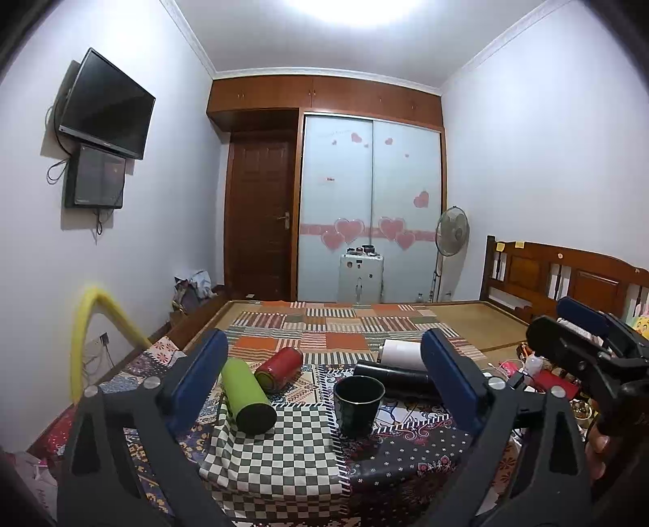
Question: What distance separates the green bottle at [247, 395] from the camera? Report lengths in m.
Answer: About 0.323 metres

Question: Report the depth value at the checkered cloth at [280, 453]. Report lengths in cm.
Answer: About 27.1 centimetres

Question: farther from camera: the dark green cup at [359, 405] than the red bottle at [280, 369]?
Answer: No

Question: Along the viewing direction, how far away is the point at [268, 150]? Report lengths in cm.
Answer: About 278.4 centimetres

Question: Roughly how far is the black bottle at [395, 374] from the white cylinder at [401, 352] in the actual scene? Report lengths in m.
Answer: About 0.067 metres

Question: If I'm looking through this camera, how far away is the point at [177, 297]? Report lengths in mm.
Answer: About 1800 millimetres

